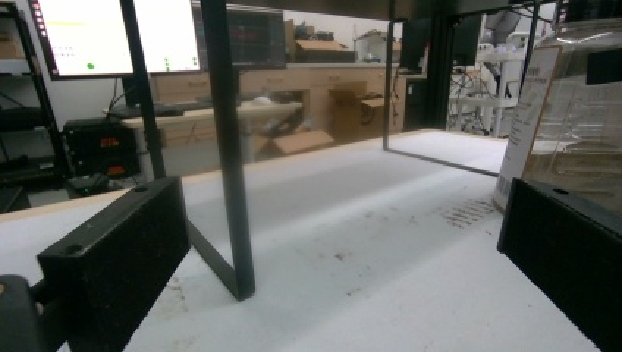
**What's the depth to the jar at (578, 125)? Tell me briefly.**
Roughly 24.6 cm.

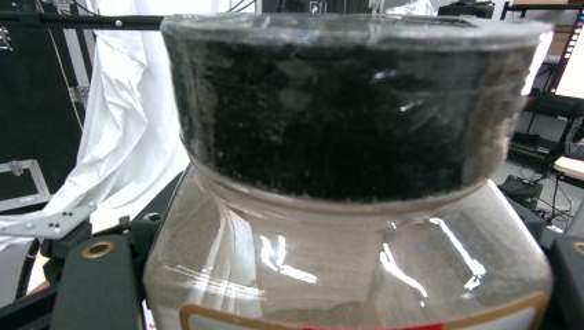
**What's the depth to point (565, 134)? Tell me briefly.**
Roughly 209.4 cm.

